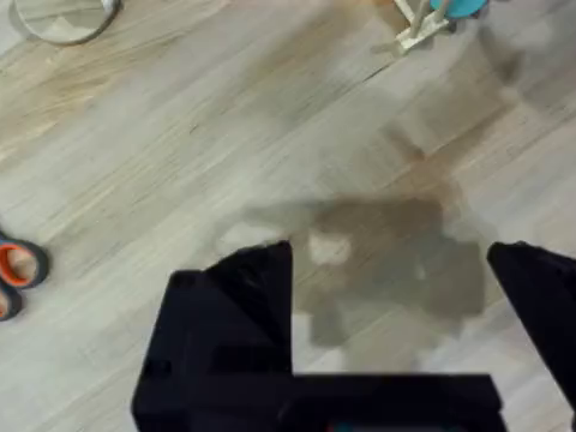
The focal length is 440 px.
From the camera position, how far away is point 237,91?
1.348 feet

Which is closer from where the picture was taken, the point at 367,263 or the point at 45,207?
the point at 367,263

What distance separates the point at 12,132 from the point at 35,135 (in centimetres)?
2.3

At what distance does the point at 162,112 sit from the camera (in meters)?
0.414

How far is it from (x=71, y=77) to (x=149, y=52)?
0.262 feet

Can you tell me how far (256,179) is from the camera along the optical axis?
0.402 meters

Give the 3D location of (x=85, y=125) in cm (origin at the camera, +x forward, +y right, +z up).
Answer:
(41.9, -19.2, 8.6)

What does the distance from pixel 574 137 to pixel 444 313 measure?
19.3cm

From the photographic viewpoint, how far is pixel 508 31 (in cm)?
39.7

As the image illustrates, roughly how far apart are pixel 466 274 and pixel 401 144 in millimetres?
128

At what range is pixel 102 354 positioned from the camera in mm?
397

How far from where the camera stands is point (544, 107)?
15.28 inches

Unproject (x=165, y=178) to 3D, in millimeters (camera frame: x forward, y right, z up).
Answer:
(408, -114, 35)

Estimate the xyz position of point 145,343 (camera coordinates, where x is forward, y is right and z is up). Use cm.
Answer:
(39.6, -12.9, -11.6)

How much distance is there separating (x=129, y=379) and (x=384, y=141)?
316 millimetres

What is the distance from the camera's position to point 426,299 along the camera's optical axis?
381 mm

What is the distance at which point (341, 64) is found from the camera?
15.97 inches

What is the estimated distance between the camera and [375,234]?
0.389 m

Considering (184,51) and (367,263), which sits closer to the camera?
(367,263)

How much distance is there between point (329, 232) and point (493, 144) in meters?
0.166

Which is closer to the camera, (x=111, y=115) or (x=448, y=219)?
(x=448, y=219)
